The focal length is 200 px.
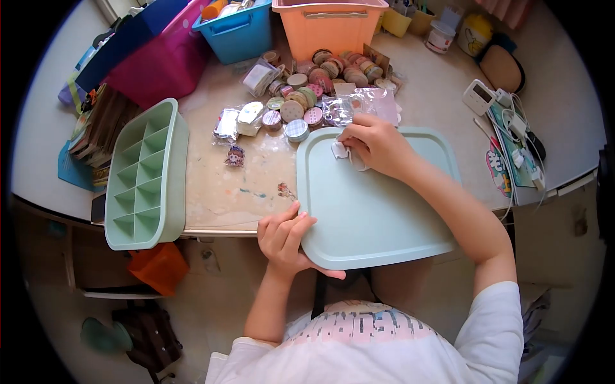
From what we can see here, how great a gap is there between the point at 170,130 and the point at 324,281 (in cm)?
52.0

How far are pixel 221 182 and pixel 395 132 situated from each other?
30.3cm

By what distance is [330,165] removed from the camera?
0.33 metres

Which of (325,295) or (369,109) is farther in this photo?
(325,295)

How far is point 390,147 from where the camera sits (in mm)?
259

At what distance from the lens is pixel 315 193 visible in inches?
12.46

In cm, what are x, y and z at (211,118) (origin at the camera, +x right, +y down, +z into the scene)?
(-22.0, -16.3, 36.2)

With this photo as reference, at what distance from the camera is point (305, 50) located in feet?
1.10

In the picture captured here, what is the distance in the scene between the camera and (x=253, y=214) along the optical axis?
0.31m

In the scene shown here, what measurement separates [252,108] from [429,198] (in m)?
0.33

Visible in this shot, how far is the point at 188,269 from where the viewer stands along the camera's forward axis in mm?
922

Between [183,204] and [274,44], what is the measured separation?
438 mm

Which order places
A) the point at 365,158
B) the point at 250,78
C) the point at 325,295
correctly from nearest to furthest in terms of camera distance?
the point at 365,158 → the point at 250,78 → the point at 325,295

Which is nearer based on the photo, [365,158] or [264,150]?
[365,158]

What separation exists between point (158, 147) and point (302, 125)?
315 millimetres

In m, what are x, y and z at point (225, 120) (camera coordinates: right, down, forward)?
(-0.174, -0.148, 0.345)

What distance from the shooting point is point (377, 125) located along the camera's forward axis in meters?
0.26

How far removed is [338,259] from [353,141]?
19.0 cm

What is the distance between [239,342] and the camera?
0.27m

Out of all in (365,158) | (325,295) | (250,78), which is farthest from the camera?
(325,295)

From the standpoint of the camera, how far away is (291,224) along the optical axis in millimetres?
260

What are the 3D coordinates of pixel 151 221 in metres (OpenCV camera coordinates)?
(-0.324, 0.056, 0.295)
